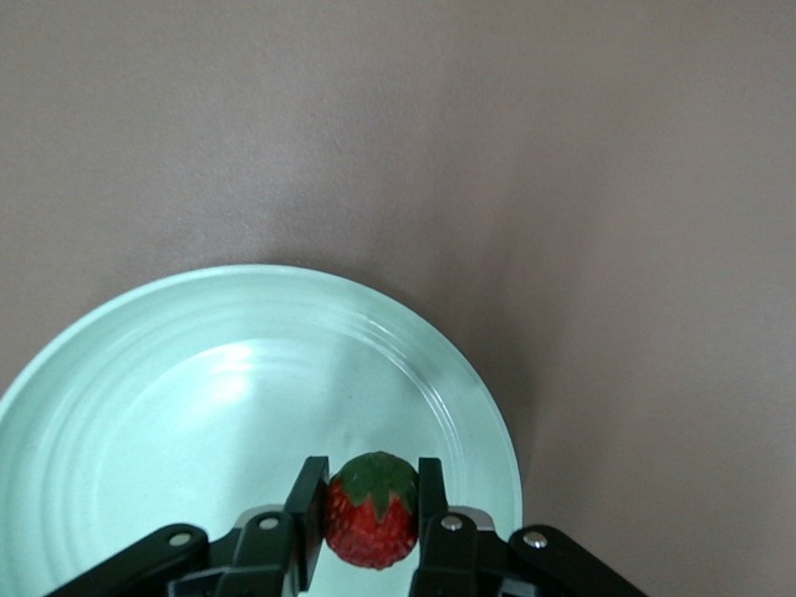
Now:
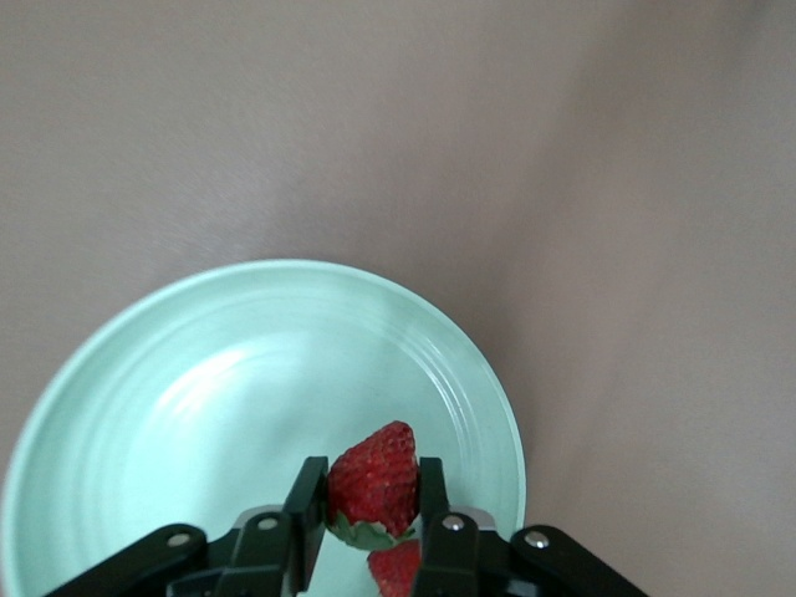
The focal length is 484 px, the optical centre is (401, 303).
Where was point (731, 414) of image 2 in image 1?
[774, 379]
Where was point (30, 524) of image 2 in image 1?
out of view
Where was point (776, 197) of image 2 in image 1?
out of view
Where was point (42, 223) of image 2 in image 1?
out of view
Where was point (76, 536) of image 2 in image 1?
[45, 577]
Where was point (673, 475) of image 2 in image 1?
[705, 454]
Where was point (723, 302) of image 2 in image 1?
[757, 250]
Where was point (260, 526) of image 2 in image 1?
on the gripper
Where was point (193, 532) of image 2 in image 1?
on the gripper
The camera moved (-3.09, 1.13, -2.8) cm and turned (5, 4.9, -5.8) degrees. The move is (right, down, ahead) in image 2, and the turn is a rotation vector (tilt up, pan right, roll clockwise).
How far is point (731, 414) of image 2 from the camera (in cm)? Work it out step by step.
In image 1: (774, 379)
Lens distortion: small
With the camera's turn undone = (774, 379) rotated by (-5, -4.9, 5.8) degrees = (708, 451)
Disparity in y = 451 - 414 = 37 px
Pixels from centre = 451 - 303 = 148 px
Depth = (focal length * move down - pixels from centre * move ahead) / disparity = (484 * 1.13 - 148 * (-2.8)) / 37 = (546.92 - (-414.4)) / 37 = 961.32 / 37 = 26.0 cm
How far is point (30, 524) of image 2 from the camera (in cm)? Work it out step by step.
In image 1: out of view, so can't triangulate
Depth by eye ≈ 17.2 cm
